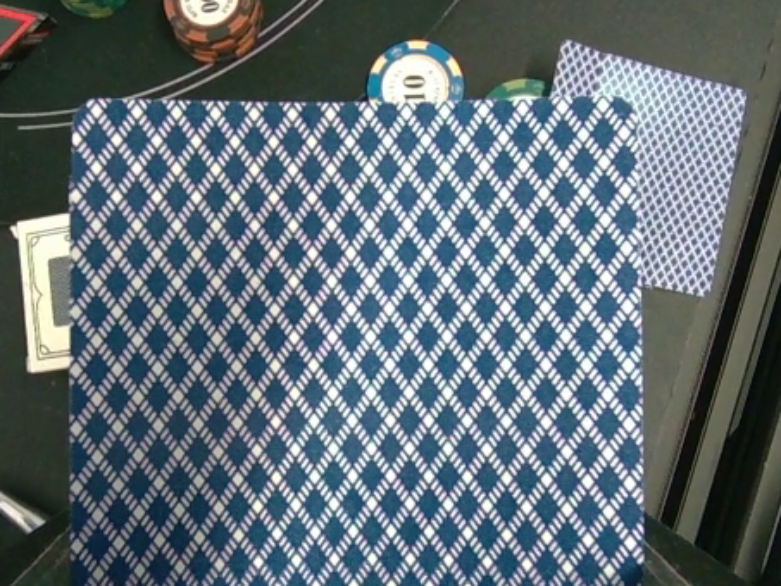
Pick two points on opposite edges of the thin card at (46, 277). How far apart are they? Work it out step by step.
Physical size ≈ 6.3 cm
Edge pixels: (40, 220), (56, 369)
Size in pixels = √((56 - 40)² + (369 - 220)²) = 150 px
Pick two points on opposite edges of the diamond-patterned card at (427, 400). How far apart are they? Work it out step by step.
Physical size ≈ 6.0 cm
Edge pixels: (70, 402), (639, 399)
Size in pixels = √((639 - 70)² + (402 - 399)²) = 569 px
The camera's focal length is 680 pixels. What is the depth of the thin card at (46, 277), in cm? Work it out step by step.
Distance from the camera = focal length × physical size / size in pixels = 680 × 6.3 / 150 = 28.6 cm
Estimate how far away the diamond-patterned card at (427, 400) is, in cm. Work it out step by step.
Distance from the camera = focal length × physical size / size in pixels = 680 × 6.0 / 569 = 7.2 cm
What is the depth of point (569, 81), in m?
0.257
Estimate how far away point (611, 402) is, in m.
0.071
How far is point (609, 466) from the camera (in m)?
0.071
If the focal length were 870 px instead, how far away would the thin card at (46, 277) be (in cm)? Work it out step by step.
Distance from the camera = focal length × physical size / size in pixels = 870 × 6.3 / 150 = 36.5 cm
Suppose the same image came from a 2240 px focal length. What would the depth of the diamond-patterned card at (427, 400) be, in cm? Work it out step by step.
Distance from the camera = focal length × physical size / size in pixels = 2240 × 6.0 / 569 = 23.6 cm
